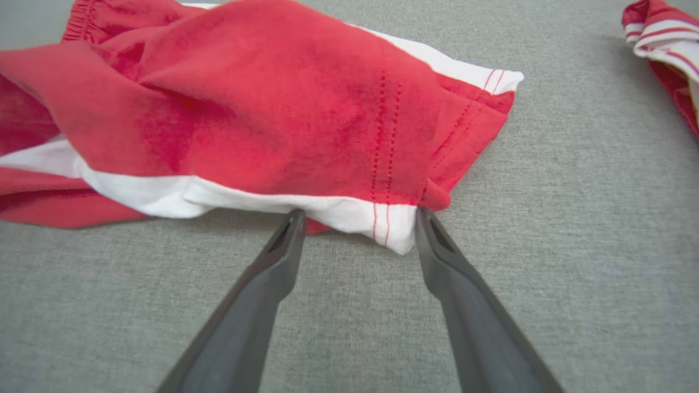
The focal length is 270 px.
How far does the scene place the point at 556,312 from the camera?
10.6 cm

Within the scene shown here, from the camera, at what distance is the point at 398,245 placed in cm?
10.9

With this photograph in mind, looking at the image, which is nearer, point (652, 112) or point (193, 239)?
point (193, 239)

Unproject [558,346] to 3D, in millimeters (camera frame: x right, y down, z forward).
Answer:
(80, 58, 101)

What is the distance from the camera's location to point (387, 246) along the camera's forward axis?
111mm

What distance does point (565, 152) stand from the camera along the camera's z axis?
0.455ft

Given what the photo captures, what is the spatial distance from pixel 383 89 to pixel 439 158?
0.043 meters

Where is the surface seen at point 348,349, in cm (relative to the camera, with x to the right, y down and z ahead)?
(-0.1, 6.0, 10.5)

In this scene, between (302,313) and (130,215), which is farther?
(130,215)

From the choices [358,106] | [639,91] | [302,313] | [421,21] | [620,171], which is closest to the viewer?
[358,106]

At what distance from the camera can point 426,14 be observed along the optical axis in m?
0.216

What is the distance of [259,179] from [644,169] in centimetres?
18.6

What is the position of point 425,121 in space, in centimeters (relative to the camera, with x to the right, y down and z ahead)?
(2.6, -2.6, 9.4)

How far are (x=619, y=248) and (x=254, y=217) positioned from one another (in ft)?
0.546

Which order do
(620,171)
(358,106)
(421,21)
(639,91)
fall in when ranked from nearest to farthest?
(358,106) < (620,171) < (639,91) < (421,21)

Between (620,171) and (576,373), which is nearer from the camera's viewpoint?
(576,373)

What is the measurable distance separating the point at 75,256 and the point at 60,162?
50 millimetres

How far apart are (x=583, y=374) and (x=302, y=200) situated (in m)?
0.124

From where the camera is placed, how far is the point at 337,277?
0.117 m

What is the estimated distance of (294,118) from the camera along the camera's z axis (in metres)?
0.090

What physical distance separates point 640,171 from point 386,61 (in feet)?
0.479

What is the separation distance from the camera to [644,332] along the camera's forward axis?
10.0 centimetres

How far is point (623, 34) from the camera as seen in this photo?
0.192 m
